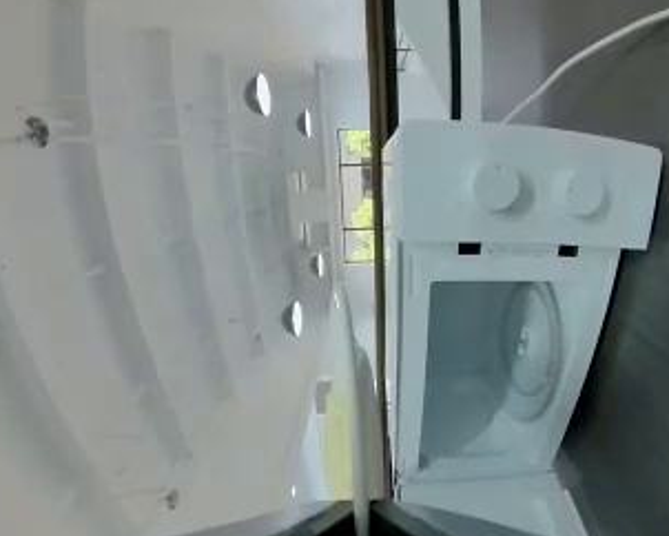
Prompt: Identify the one closer to the camera: pixel 466,461 or the empty microwave located at 517,242.
Response: The empty microwave located at 517,242

Prompt: please estimate depth for pixel 91,317
A rough figure will do.
Response: 3130 millimeters

Prompt: Estimate the camera's range to pixel 145,71. A rough figure will do.
Response: 3977 millimeters

Prompt: Pixel 399,421 is how far from the empty microwave located at 517,242? A rough figure will do.
Response: 244 millimeters

Prompt: How far does pixel 632,269 lie from the point of view of this shot? A rough figure will do.
Response: 298 millimeters

Prompt: From the camera's point of view, which is nearer: pixel 399,421 or pixel 512,184?
Response: Pixel 512,184

